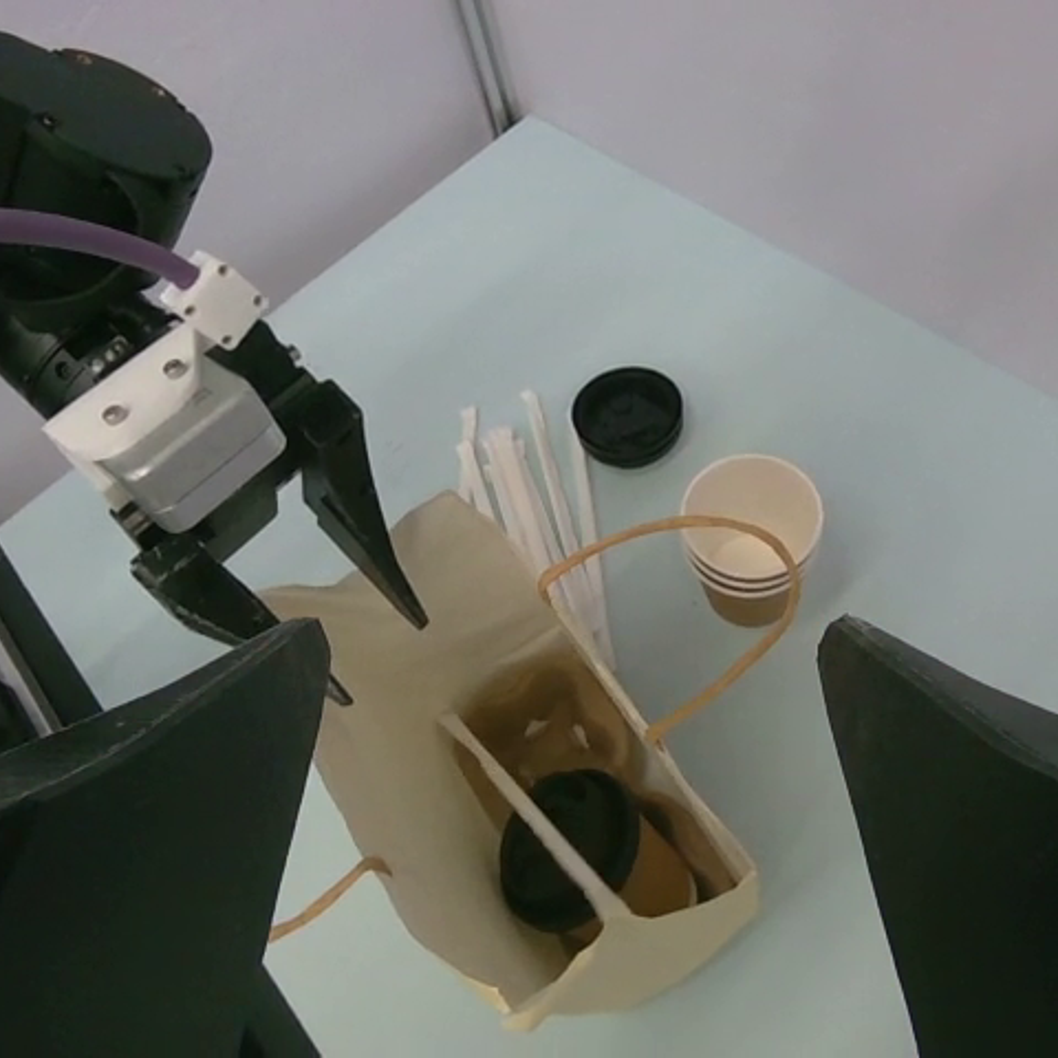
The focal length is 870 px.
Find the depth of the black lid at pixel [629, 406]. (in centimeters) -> 72.5cm
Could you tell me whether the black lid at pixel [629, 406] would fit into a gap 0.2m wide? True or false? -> true
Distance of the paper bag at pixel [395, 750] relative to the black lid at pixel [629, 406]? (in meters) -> 0.372m
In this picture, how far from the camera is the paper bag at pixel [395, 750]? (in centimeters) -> 46.3cm
